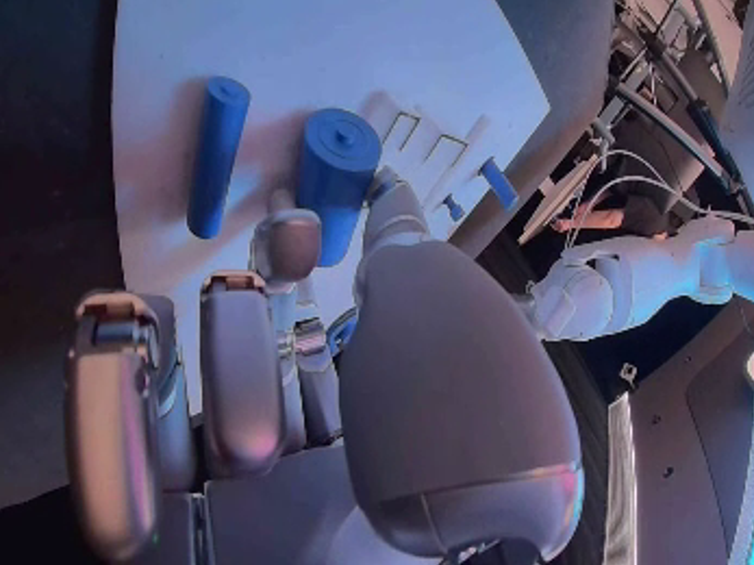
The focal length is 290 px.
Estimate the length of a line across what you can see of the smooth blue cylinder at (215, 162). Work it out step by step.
Physical span ~ 4.9 cm
Edge pixels: (203, 238), (230, 79)
Span in pixels = sqrt((230 - 203)**2 + (238 - 79)**2) = 161 px
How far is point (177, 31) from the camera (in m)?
0.064
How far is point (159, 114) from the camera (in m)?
0.077
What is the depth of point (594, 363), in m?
2.024
